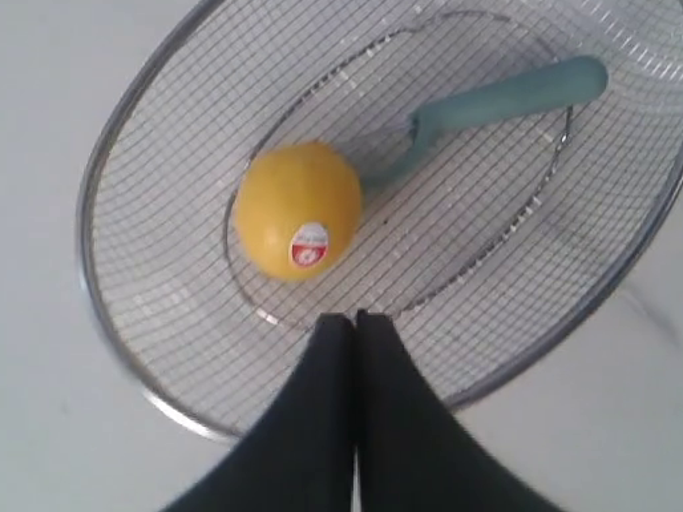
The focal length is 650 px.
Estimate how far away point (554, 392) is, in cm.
31.5
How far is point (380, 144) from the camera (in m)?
0.340
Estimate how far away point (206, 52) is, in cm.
31.9
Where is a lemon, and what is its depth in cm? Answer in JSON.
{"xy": [298, 204], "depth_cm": 28.4}
